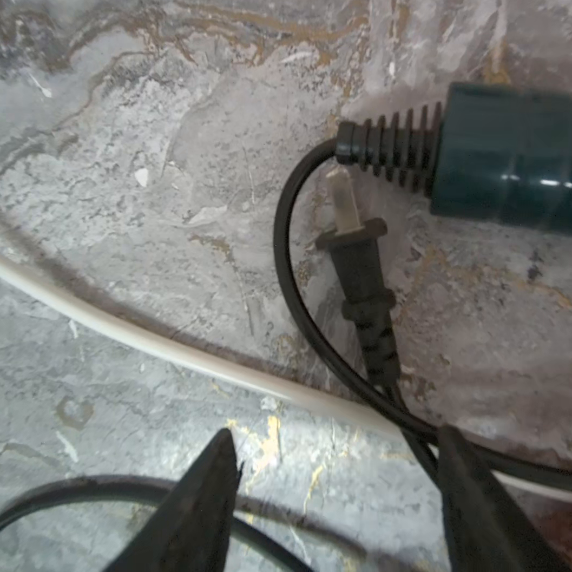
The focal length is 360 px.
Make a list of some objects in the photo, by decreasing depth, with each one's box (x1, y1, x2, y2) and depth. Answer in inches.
black cable: [385, 384, 439, 486], 4.4 in
black power plug: [315, 167, 401, 389], 4.2 in

